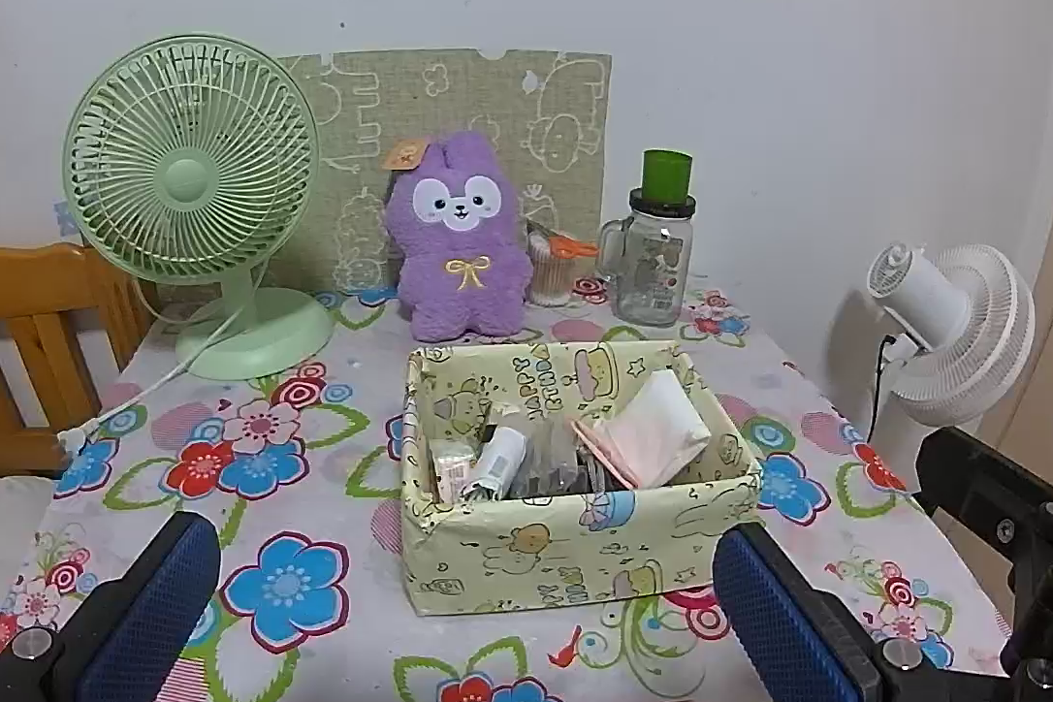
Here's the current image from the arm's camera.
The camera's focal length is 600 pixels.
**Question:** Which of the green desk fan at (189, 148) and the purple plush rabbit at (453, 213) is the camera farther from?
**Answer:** It's the purple plush rabbit.

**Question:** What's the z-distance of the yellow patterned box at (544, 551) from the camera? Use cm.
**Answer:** About 29.1cm.

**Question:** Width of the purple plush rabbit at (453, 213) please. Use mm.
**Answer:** I'd put it at 121mm.

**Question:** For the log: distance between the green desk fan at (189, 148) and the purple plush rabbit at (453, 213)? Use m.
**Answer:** Estimated: 0.272m.

